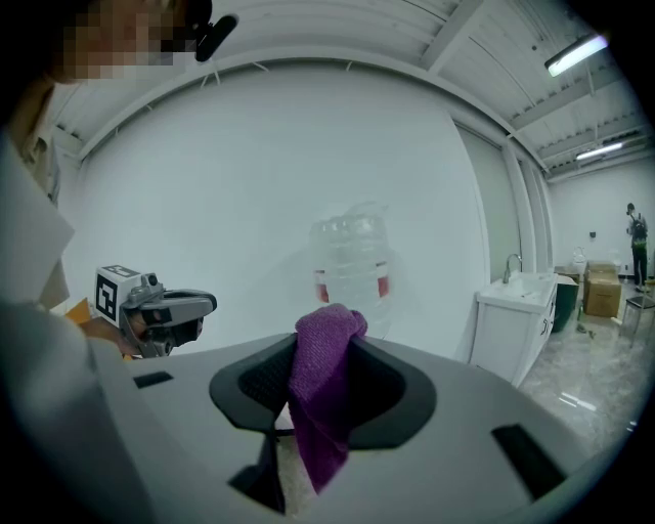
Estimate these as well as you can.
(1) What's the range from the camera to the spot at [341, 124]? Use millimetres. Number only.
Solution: 780
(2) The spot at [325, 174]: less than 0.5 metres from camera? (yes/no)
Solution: no
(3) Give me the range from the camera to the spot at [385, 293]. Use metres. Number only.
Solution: 0.445
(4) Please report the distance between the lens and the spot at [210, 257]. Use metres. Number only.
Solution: 0.669
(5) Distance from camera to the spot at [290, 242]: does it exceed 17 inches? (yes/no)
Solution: yes
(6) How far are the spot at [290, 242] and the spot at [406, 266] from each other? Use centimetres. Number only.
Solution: 64.7
